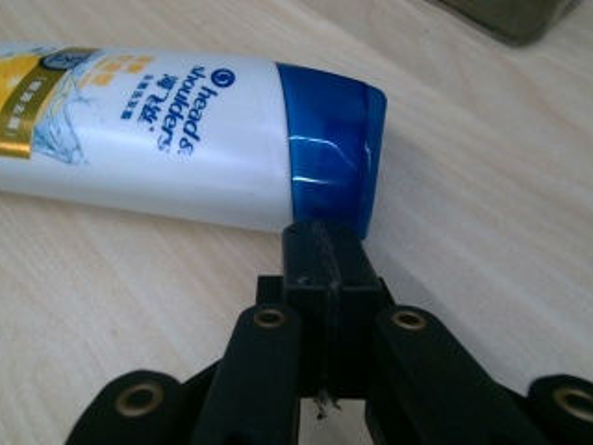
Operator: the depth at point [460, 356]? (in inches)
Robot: 2.4 inches
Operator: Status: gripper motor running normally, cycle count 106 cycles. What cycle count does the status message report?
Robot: The status message reports a count of 106 cycles.
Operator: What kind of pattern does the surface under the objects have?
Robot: It has a pale wood-grain pattern with fine streaks.
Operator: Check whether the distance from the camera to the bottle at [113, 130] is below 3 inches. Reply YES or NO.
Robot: NO
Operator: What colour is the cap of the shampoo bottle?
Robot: Dark blue
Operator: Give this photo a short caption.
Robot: Gripper beside a shampoo bottle
